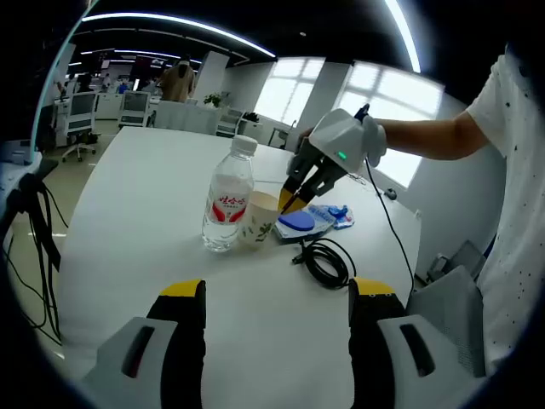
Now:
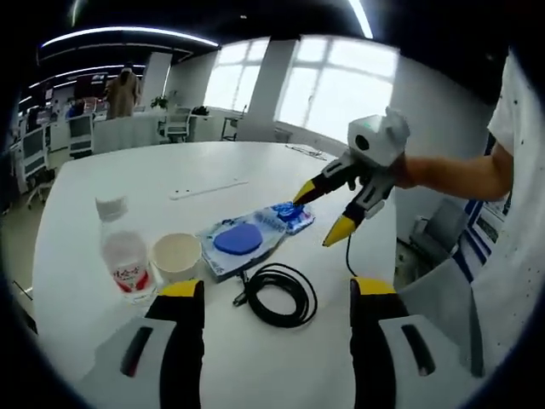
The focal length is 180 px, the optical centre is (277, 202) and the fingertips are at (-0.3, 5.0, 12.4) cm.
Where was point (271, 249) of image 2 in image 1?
[322, 232]
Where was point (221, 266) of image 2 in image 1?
[285, 233]
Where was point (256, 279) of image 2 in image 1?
[311, 248]
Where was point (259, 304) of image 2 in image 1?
[314, 263]
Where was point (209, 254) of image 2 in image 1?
[276, 223]
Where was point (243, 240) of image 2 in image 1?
[300, 221]
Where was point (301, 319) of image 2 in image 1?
[343, 283]
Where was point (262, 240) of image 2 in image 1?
[315, 225]
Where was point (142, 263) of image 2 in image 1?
[247, 198]
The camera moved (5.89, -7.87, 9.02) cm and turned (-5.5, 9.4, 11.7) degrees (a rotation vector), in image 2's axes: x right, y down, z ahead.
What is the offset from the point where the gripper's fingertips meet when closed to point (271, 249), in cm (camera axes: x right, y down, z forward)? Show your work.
Match in image 1: (322, 232)
Lens distortion: small
Without the rotation = (322, 232) rotated by (5.5, -9.4, -11.7) degrees = (295, 208)
Disparity in y = 208 - 249 = -41 px
Pixels from centre = 208 - 202 = 6 px
Depth = (focal length * move down - pixels from centre * move ahead) / disparity = (180 * (-7.87) - 6 * 9.02) / (-41) = (-1416.6 - 54.12) / (-41) = -1470.72 / (-41) = 35.9 cm
Right of the camera ≈ -1.3 cm
Down from the camera ≈ 9.5 cm
From the fingertips = (right, down, depth) - fingertips = (-1.3, 9.5, 35.9) - (-0.3, 5.0, 12.4) = (-1.0, 4.5, 23.5) cm
Between the fingers? no
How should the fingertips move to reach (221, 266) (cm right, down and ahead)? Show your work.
Match in image 1: (285, 233)
Lens distortion: too large to triangulate
Estimated depth ≈ 28.3 cm
Right of the camera ≈ -9.5 cm
Down from the camera ≈ 10.8 cm
From the fingertips = (right, down, depth) - fingertips = (-9.5, 10.8, 28.3) - (-0.3, 5.0, 12.4) = (-9.2, 5.8, 15.9) cm
Between the fingers? no
